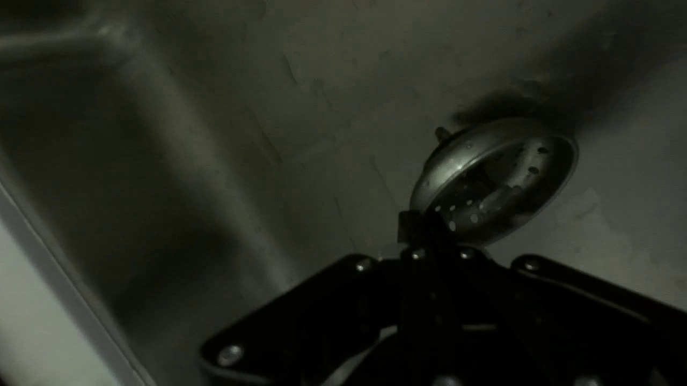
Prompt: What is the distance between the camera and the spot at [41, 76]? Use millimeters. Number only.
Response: 256

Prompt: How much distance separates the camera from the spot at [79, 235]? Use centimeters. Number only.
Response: 25.9

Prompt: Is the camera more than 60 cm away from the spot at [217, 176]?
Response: no

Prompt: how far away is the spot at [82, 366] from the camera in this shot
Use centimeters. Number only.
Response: 27.1

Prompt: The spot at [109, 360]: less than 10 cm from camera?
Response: no

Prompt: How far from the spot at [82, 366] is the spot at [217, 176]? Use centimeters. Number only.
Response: 16.0

